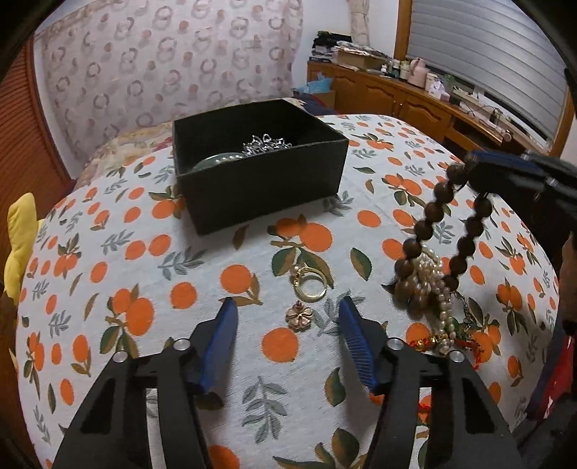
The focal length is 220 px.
point <274, 84> further than 80 cm from cam
Yep.

Which of the two, point <348, 404> or point <448, 209>, is further from the camera? Answer in a sentence.
Point <448, 209> is the more distant one.

What's the length of the vector from point <316, 178> to point <379, 362>? Tell me briefly.
14.1 cm or so.

So how far away from us is point <272, 175> in this picture? Tell me briefly.
Estimated at 14.9 cm.

Assess if point <379, 362> is at a larger distance from the camera than point <256, 248>.
Nope.

Give me the depth of point <316, 178>. Tell me briefly.
Estimated at 17.1 cm.

dist point <256, 248> to point <348, 404>? Tell me briefly.
Roughly 12.0 cm.

